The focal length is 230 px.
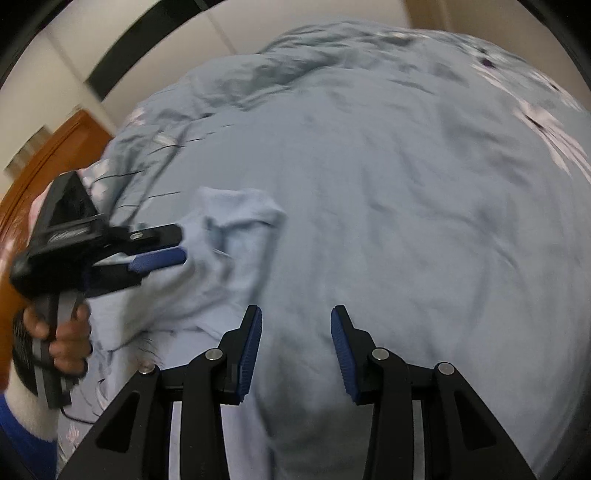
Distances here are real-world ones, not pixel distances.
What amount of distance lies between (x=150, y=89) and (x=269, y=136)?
1500 millimetres

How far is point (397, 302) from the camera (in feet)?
0.430

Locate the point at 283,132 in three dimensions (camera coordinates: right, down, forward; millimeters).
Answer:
(-16, -189, 317)

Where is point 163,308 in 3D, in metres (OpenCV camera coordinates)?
(-0.129, 0.055, 0.193)

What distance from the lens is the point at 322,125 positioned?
0.924 ft

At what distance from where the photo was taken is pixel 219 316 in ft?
0.609

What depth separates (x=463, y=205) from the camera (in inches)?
5.26

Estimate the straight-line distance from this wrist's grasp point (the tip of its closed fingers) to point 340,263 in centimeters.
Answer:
5.8

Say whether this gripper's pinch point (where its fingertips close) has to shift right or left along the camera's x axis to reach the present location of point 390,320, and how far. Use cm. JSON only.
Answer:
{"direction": "right", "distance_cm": 5.9}

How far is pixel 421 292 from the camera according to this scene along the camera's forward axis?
0.413 ft

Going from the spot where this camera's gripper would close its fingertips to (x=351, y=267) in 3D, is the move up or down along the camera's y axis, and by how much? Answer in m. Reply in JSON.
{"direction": "up", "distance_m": 0.026}

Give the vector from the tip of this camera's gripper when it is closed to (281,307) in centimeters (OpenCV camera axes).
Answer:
(-1.1, 0.5, 4.3)

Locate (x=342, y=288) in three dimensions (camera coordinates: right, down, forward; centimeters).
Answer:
(3.4, 2.4, 15.4)

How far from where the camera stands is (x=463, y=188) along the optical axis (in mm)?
139

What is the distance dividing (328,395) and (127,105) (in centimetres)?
198.0

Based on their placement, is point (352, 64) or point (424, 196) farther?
point (352, 64)

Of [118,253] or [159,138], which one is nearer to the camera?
[118,253]

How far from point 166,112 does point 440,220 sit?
0.701 m

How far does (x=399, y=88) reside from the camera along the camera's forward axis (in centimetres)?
26.0

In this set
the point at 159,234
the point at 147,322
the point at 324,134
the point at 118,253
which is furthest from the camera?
the point at 324,134

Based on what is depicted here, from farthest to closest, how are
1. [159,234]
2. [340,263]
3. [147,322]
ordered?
[147,322], [340,263], [159,234]

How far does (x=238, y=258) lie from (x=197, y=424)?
177mm

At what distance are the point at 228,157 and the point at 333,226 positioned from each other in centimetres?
25.7

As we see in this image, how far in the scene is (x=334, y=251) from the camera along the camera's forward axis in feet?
0.576

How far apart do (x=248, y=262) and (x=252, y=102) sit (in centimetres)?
43.9

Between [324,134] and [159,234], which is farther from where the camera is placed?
[324,134]

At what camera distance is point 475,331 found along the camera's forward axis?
0.100 m
